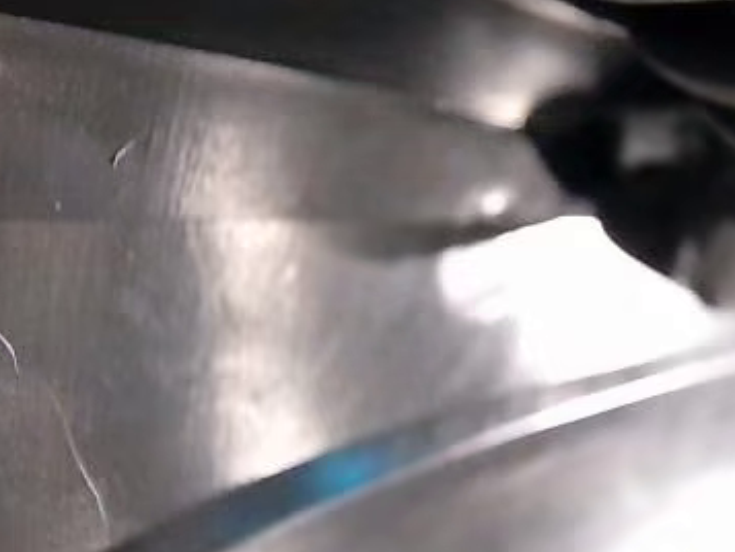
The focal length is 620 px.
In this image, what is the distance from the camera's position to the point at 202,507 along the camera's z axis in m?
0.101

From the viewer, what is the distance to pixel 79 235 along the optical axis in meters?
0.089

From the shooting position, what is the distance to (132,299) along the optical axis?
0.308 feet

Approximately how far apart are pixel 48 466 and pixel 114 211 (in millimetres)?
36

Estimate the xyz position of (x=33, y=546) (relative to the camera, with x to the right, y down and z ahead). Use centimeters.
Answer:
(-4.4, 3.7, 9.1)

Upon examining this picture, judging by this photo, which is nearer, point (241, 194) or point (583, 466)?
point (241, 194)

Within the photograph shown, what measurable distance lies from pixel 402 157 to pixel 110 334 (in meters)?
0.050

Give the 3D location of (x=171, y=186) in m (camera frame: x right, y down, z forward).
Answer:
(-0.026, -0.012, 0.092)

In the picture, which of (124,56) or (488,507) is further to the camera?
(488,507)

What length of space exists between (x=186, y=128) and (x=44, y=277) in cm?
2.7

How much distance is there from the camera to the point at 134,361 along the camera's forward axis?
9.6 centimetres

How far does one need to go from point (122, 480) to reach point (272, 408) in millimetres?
23

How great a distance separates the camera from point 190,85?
89mm

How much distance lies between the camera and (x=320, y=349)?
0.350 feet

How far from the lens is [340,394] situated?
110 millimetres

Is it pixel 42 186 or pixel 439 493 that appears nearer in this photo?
pixel 42 186

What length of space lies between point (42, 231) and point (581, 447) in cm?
10.6

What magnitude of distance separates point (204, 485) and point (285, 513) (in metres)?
0.014

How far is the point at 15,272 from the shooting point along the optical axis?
87 mm

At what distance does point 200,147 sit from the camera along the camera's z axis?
9.1 centimetres

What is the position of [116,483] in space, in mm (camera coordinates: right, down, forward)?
(-36, 30, 96)
